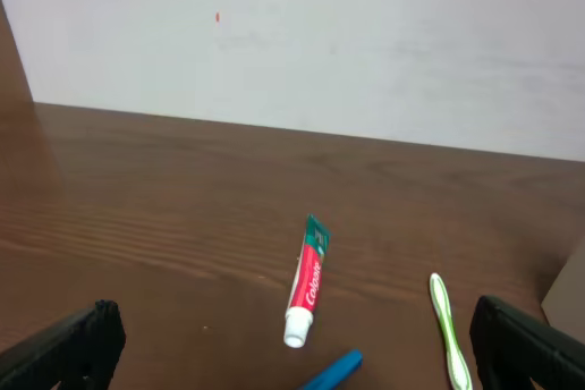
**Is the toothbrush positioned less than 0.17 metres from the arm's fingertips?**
No

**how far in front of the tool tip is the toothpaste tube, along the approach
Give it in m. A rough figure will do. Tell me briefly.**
That'd be 0.17 metres.

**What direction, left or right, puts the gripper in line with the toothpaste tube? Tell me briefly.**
The toothpaste tube? right.

